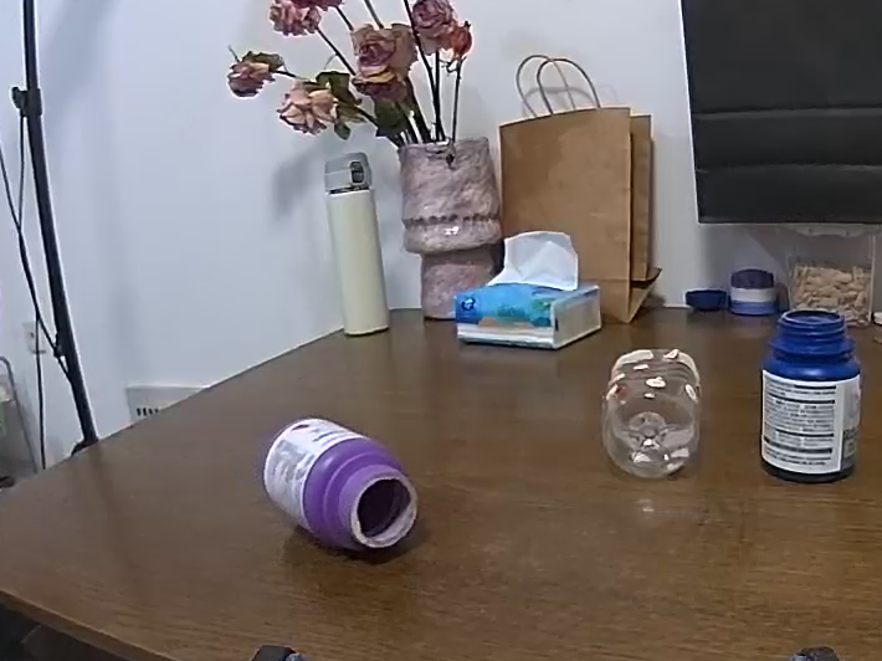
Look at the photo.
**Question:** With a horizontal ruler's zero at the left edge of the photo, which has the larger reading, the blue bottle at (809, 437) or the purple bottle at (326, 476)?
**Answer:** the blue bottle

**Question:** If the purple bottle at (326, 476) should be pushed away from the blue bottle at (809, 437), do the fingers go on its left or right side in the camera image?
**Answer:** right

